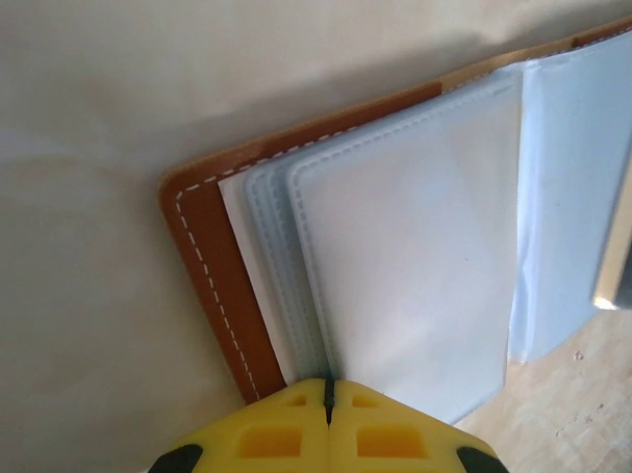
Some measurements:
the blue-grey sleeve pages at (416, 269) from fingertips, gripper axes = 0.7 in right; 1.2 in up; 0.4 in forward.
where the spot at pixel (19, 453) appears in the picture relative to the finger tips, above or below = Below.
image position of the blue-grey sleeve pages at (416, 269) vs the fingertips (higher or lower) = Higher.
